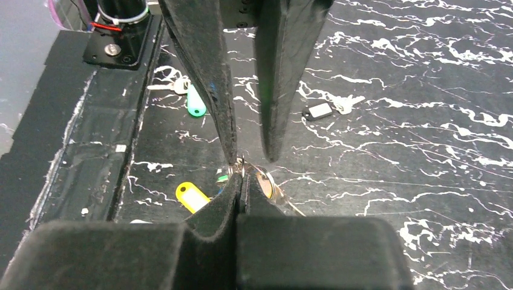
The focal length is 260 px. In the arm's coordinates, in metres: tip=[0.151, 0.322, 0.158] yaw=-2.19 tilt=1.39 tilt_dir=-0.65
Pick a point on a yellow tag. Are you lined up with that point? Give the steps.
Yellow tag: pixel (193, 199)
Going straight down, the gripper lands at: (227, 230)
Offset right in the image ≈ -0.037 m
Offset up in the image ≈ 0.030 m
Image right, in the arm's axes = (cos(yaw), sin(yaw)) = (cos(-2.19), sin(-2.19)) = (-0.580, -0.814)
Image up, in the arm's axes = (-sin(yaw), cos(yaw)) = (0.814, -0.580)
Move = offset right · image right + offset up · image up = -0.037 · (-0.580, -0.814) + 0.030 · (0.814, -0.580) = (0.046, 0.013) m
Goal = tip + move = (0.151, 0.322) + (0.046, 0.013) = (0.197, 0.335) m
Length of the move = √(0.046² + 0.013²) = 0.048 m
Lined up (within 0.02 m)? 0.048 ≥ 0.02, so no
